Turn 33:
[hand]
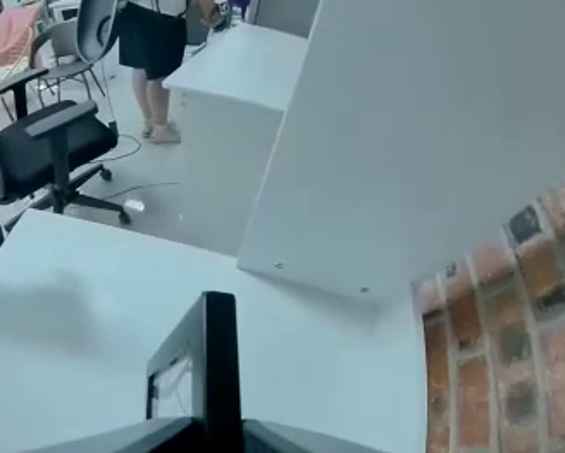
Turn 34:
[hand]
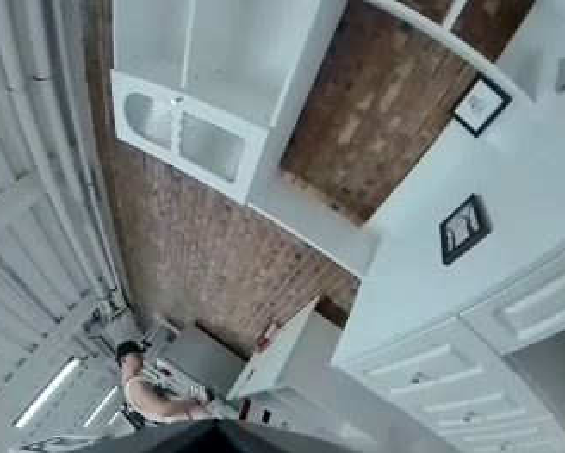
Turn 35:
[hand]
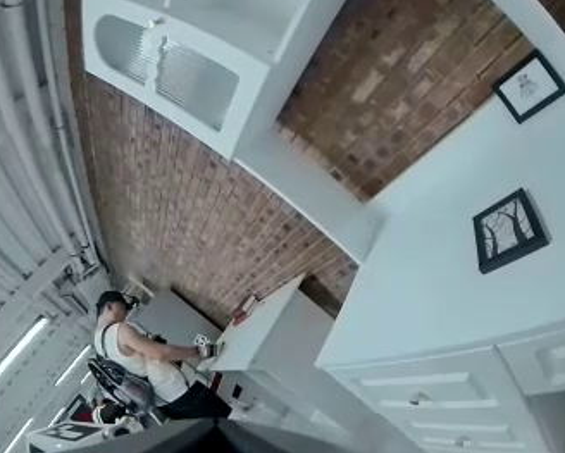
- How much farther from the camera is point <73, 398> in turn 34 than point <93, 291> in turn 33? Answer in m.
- 2.798 m
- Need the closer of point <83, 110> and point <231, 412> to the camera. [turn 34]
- point <83, 110>
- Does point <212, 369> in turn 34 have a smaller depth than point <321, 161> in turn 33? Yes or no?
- no
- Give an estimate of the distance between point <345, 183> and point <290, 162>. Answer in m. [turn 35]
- 0.262 m
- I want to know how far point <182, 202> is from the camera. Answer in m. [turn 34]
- 1.643 m
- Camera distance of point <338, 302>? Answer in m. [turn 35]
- 1.486 m
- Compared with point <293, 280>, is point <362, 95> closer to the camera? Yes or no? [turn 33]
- yes
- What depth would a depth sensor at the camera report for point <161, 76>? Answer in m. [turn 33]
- 1.380 m
